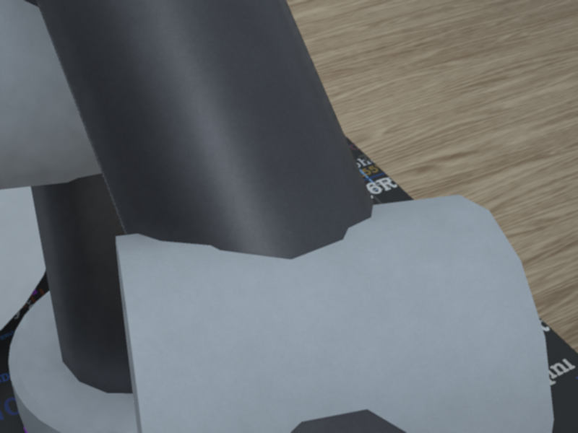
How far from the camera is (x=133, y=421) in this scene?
1.391 feet

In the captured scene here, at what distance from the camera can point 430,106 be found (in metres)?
2.318

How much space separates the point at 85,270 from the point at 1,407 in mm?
130

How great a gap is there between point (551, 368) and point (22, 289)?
0.296 meters

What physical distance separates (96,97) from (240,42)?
44 millimetres

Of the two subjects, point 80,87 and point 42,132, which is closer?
point 80,87

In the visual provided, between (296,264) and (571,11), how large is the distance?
8.948 ft

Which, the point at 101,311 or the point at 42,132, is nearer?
the point at 42,132

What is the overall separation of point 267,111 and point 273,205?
0.087 feet

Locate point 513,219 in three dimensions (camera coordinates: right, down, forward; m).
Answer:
(0.488, 0.007, 1.987)

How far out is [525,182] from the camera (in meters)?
2.089

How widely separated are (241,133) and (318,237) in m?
0.034

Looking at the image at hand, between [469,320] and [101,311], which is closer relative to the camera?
[469,320]

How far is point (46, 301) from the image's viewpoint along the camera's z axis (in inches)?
18.92

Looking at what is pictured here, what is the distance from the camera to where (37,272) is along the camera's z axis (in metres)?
0.514

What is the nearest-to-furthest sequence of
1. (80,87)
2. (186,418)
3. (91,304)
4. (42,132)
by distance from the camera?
(186,418)
(80,87)
(42,132)
(91,304)

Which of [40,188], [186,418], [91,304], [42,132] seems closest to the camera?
[186,418]

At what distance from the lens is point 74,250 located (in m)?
0.381

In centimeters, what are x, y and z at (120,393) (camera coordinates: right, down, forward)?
(-8.1, 8.5, 43.6)

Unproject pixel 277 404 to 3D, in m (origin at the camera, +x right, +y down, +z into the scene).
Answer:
(-0.003, 0.044, 0.215)

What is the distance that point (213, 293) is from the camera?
0.732 ft

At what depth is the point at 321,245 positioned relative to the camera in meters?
0.238

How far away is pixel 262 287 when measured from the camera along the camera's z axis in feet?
0.739
